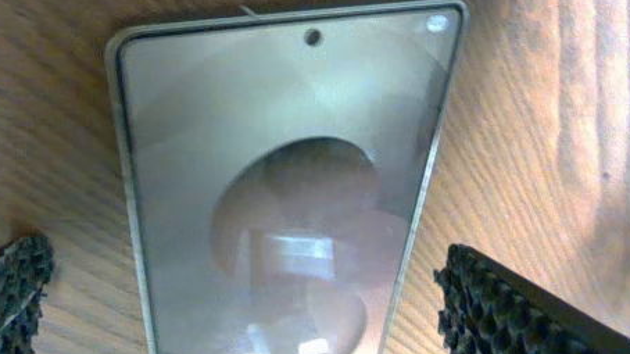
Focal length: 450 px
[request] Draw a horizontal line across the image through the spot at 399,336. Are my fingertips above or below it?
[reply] above
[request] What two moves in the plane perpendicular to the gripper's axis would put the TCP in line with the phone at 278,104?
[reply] right: 0.6cm, up: 3.1cm
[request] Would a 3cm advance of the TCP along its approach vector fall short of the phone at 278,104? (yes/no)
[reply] no
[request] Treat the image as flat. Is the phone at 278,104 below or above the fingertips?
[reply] above
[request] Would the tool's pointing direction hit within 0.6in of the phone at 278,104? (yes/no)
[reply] no
